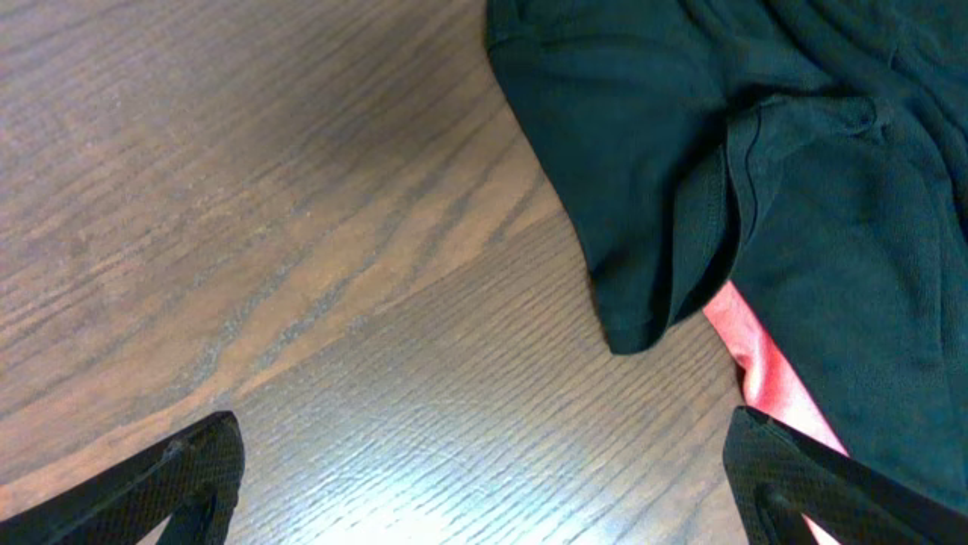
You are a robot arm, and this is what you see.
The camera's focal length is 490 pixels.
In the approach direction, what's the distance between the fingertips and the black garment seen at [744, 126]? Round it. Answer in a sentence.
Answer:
Along the gripper's pointing direction, the black garment lies ahead of the fingertips by 0.17 meters.
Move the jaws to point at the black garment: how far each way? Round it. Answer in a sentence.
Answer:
Lining up the fingers on the black garment means moving them 0.13 meters to the right and 0.04 meters up.
